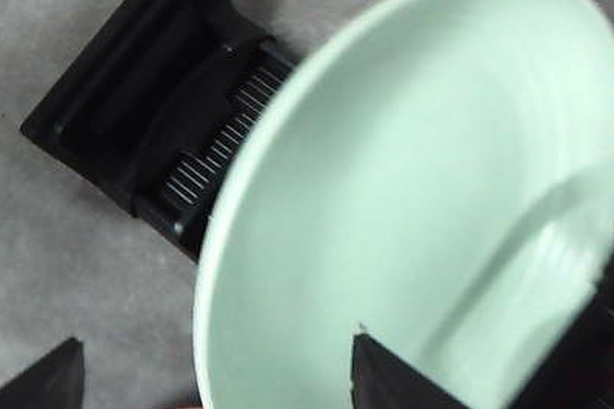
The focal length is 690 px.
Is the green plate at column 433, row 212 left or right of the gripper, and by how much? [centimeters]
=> 8.3 cm to the right
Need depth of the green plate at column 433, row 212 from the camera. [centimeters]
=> 26.4 cm
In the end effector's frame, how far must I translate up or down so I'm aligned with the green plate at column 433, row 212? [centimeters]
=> 3.1 cm down
